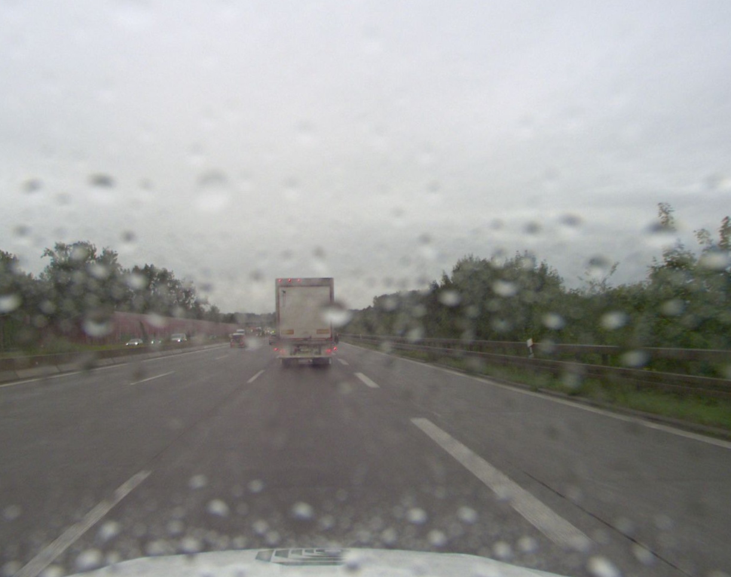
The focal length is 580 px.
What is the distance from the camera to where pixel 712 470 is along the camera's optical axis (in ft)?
21.6

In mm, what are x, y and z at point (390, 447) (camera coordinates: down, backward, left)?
(2060, -7552, -293)

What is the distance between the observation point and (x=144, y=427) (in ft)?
29.4

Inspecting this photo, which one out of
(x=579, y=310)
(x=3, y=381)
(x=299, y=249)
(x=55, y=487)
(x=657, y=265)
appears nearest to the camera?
(x=55, y=487)

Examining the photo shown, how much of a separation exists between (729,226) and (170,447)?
754 inches

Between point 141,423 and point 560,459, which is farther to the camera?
point 141,423

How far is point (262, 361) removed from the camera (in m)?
24.3

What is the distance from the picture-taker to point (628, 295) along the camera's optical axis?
2110cm

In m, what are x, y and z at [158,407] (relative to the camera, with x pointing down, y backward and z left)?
(2.48, -11.71, 4.43)

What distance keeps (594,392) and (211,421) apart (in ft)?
27.0

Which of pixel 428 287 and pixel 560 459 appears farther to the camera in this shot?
pixel 428 287

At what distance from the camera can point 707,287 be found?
67.5 ft

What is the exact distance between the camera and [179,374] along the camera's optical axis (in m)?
21.2

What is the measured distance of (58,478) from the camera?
18.6ft

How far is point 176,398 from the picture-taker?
13.4 m

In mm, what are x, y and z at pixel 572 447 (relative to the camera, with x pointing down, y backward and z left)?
(2017, -7649, -2583)

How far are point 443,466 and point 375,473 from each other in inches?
36.5

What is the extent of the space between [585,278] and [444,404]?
25.0 metres

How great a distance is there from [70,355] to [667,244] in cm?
2373

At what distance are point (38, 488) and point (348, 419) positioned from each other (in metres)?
5.48

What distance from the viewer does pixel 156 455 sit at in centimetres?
693

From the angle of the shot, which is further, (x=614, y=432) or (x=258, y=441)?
(x=614, y=432)

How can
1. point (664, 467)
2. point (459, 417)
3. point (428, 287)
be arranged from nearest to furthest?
1. point (664, 467)
2. point (459, 417)
3. point (428, 287)
